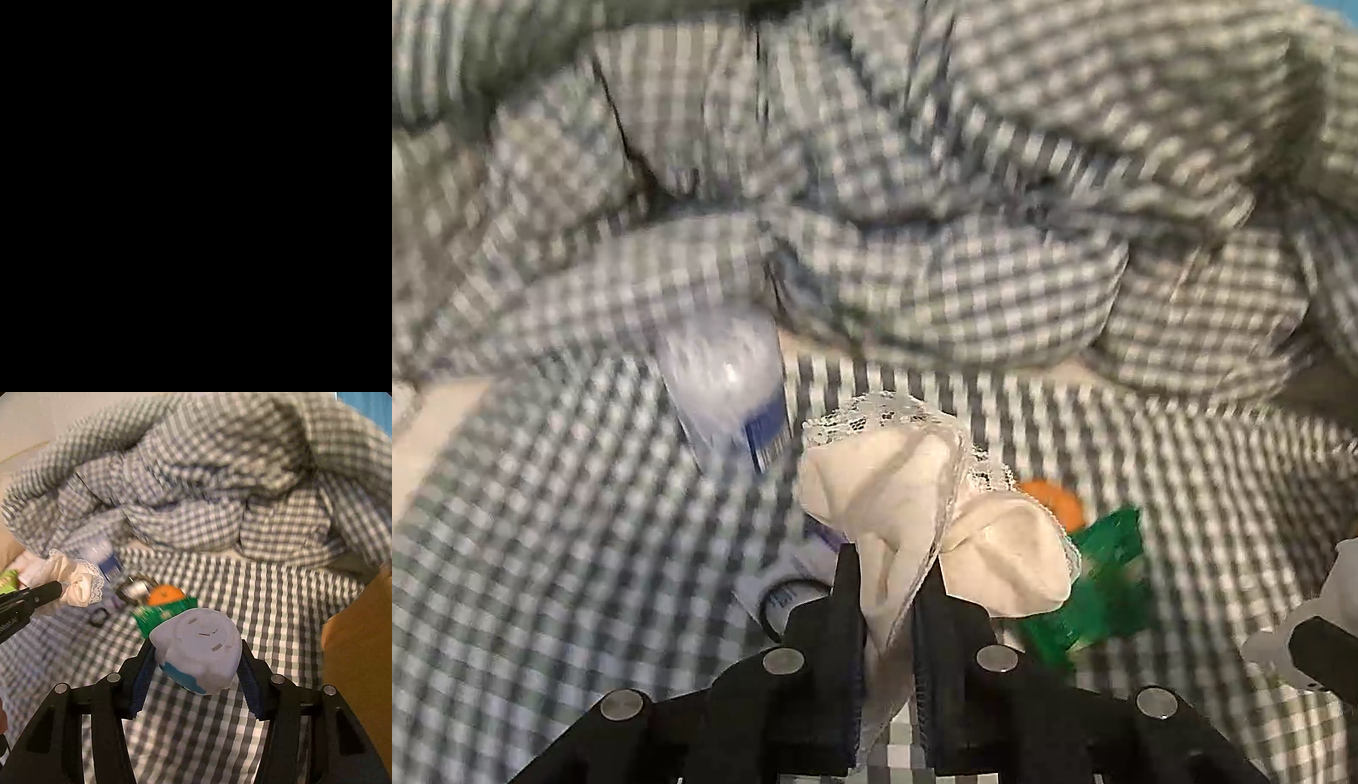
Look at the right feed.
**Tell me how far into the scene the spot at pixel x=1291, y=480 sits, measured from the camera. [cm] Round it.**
Roughly 32 cm from the viewpoint.

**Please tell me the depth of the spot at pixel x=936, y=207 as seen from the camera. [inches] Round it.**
The depth is 13 in.

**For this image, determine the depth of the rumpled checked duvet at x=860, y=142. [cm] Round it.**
31 cm from the camera.

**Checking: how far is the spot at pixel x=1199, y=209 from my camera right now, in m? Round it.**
Around 0.28 m.

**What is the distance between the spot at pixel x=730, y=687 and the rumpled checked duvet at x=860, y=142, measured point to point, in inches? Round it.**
approx 13 in

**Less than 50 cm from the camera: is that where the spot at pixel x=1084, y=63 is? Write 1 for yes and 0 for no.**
1

